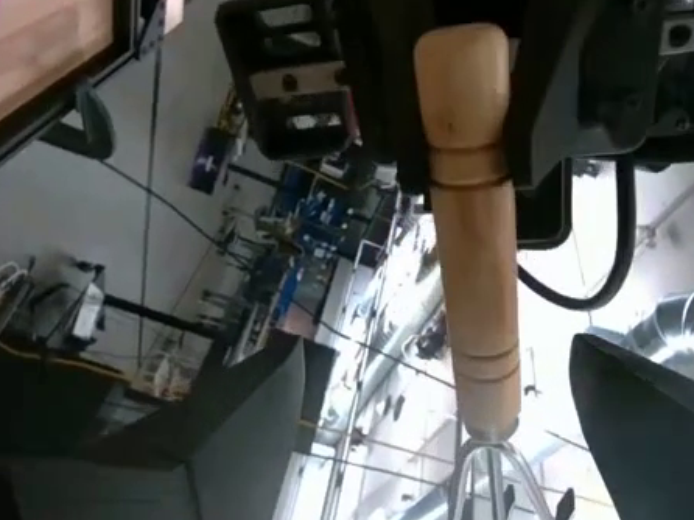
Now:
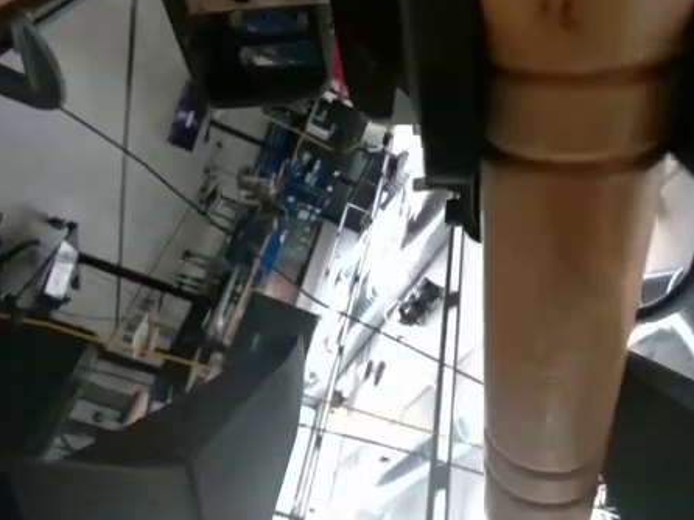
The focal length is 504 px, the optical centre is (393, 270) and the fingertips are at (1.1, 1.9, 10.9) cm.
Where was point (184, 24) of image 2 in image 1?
[251, 104]
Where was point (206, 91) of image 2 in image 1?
[263, 149]
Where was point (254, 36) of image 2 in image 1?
[296, 102]
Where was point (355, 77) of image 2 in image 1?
[367, 138]
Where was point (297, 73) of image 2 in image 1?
[327, 134]
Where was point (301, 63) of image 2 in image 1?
[329, 125]
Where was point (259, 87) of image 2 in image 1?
[300, 145]
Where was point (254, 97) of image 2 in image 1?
[297, 152]
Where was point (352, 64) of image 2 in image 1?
[365, 130]
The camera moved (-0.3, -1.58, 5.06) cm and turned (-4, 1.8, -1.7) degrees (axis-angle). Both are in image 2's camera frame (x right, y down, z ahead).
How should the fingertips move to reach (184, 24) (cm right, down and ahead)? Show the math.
Same point in image 1: (251, 104)
Lens distortion: small
With the camera's turn undone = (251, 104) rotated by (4, -1.8, 1.7) degrees = (235, 58)
Shift in x = 235 - 184 = 51 px
Pixels from centre = 235 - 393 = -158 px
Depth = (focal length * move right - pixels from centre * move ahead) / shift = (504 * (-0.3) - (-158) * 5.06) / 51 = (-151.2 - (-799.48)) / 51 = 648.28 / 51 = 12.7 cm
Right of the camera = (x - centre x) * depth / focal length = (184 - 393) * 12.7 / 504 = -5.3 cm
Down from the camera = (y - centre y) * depth / focal length = (24 - 270) * 12.7 / 504 = -6.2 cm
Offset = (right, down, depth) - fingertips = (-5.3, -6.2, 12.7) - (1.1, 1.9, 10.9) = (-6.4, -8.1, 1.8) cm
Would closing now pinch that exact spot? no
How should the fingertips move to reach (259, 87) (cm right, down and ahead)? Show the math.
Same point in image 1: (300, 145)
Lens distortion: small
With the camera's turn undone = (300, 145) rotated by (4, -1.8, 1.7) degrees = (286, 103)
Shift in x = 286 - 259 = 27 px
Pixels from centre = 286 - 393 = -107 px
Depth = (focal length * move right - pixels from centre * move ahead) / shift = (504 * (-0.3) - (-107) * 5.06) / 27 = (-151.2 - (-541.42)) / 27 = 390.22 / 27 = 14.5 cm
Right of the camera = (x - centre x) * depth / focal length = (259 - 393) * 14.5 / 504 = -3.9 cm
Down from the camera = (y - centre y) * depth / focal length = (87 - 270) * 14.5 / 504 = -5.3 cm
Offset = (right, down, depth) - fingertips = (-3.9, -5.3, 14.5) - (1.1, 1.9, 10.9) = (-5.0, -7.2, 3.6) cm
Would closing now pinch that exact spot? no
